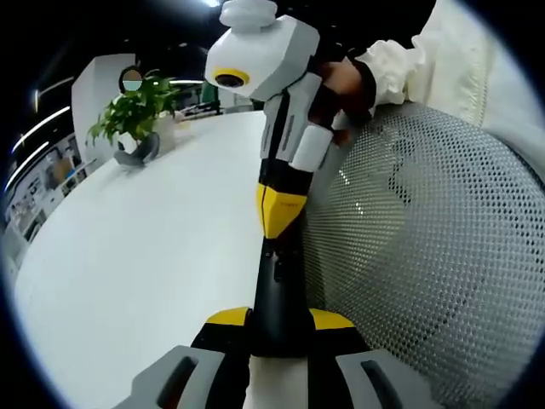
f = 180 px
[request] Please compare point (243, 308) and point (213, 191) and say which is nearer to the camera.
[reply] point (243, 308)
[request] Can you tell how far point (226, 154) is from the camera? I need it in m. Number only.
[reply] 0.394
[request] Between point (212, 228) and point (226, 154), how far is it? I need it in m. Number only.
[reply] 0.261
